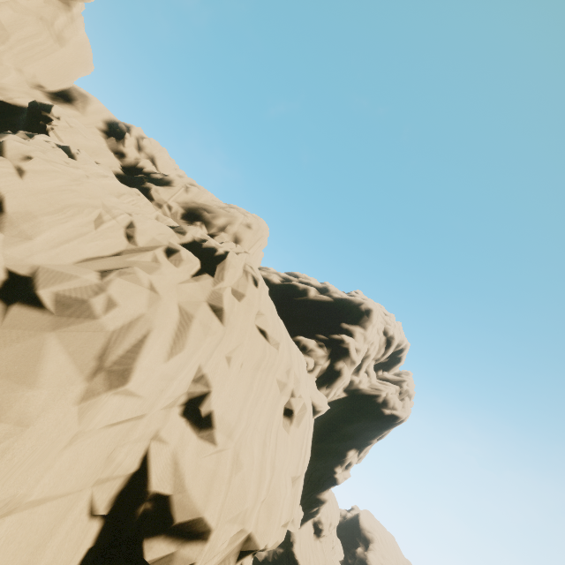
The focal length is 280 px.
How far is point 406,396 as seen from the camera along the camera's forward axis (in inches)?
1558

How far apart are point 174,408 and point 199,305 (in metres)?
3.62

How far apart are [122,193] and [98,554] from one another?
16.5m

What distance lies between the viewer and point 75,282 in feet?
27.8

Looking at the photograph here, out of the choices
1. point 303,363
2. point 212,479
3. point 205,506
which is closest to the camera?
point 205,506

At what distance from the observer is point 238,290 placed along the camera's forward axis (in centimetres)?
1322

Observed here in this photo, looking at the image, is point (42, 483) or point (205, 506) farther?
point (205, 506)

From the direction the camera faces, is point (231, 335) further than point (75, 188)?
No

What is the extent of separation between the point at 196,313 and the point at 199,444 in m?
4.31

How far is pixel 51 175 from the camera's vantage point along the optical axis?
1109 cm

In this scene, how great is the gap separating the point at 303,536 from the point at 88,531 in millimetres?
46101

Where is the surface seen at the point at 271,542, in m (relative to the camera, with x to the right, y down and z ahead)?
(-0.43, 10.19, 11.07)

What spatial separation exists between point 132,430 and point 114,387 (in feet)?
6.17

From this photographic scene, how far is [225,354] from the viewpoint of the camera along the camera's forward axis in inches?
410

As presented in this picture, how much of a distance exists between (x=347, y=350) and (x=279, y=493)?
66.2ft

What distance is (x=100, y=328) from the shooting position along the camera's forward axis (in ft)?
25.5

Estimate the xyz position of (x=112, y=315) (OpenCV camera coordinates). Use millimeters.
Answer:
(-4906, 956, 8156)

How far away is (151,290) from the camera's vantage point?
9.87m

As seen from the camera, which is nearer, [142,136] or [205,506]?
[205,506]

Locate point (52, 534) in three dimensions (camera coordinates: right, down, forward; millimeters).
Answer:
(-5212, 5712, 6402)

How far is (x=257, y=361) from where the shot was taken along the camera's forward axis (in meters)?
12.1

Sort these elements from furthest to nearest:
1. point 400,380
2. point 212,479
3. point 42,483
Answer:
point 400,380 → point 212,479 → point 42,483

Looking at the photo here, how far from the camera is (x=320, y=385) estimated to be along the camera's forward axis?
29125mm
